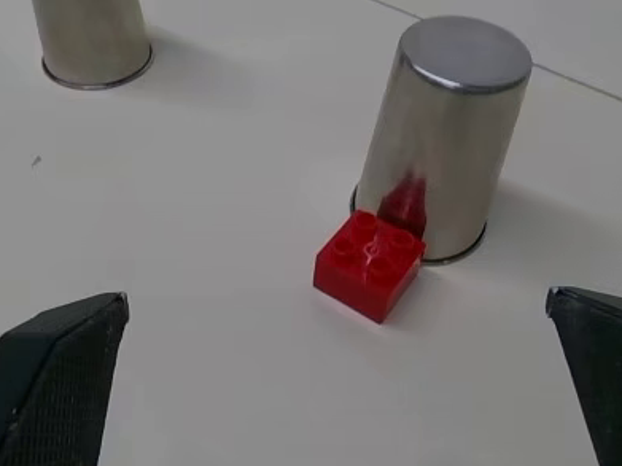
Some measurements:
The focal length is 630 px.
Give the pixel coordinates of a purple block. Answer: no purple block visible
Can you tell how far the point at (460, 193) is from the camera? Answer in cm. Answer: 21.9 cm
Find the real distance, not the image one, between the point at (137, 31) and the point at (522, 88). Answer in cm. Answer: 18.7 cm
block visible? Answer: yes
